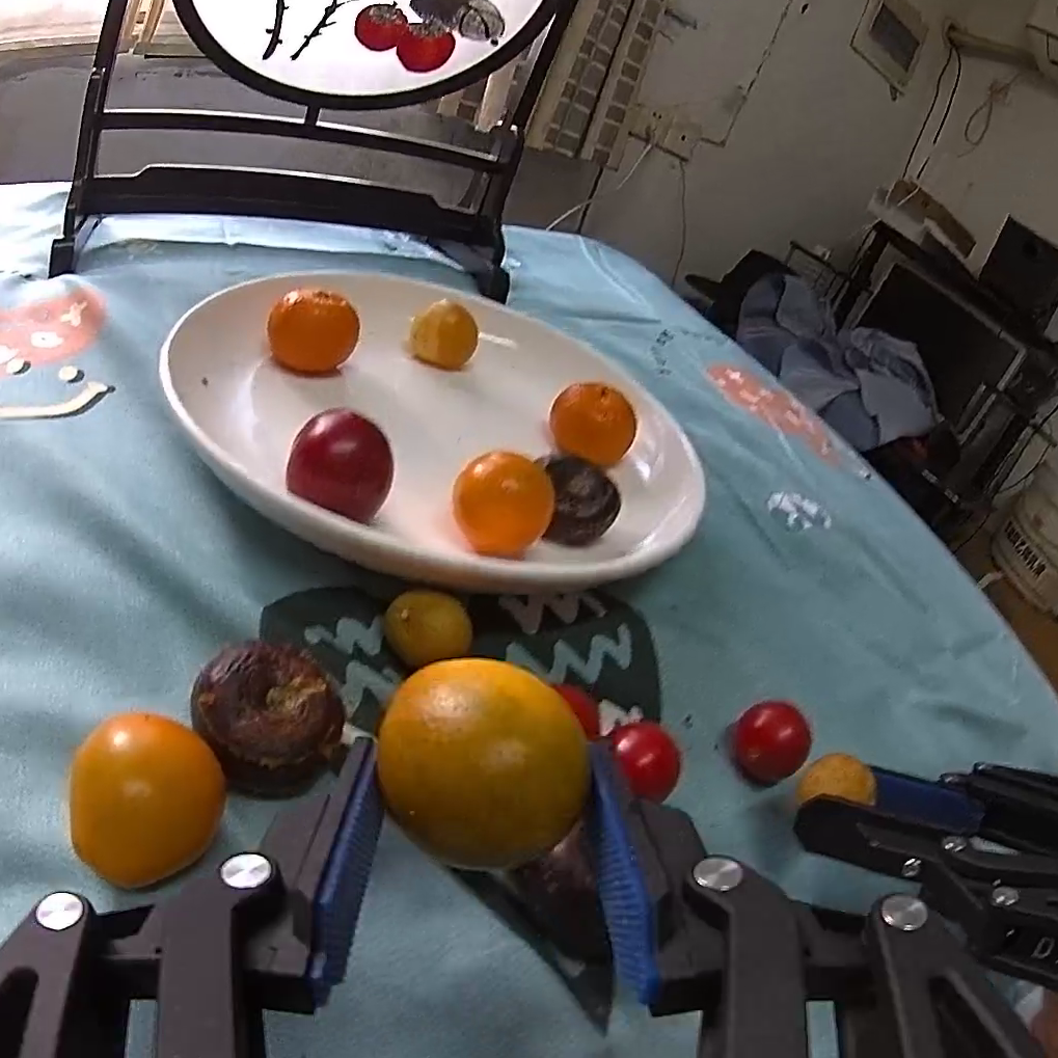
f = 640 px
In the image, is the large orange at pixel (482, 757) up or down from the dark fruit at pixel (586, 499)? Down
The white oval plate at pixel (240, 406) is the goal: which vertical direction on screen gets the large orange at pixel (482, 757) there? Up
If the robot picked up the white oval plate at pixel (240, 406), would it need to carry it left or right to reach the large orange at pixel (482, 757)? Right
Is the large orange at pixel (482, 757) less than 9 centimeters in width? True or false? True
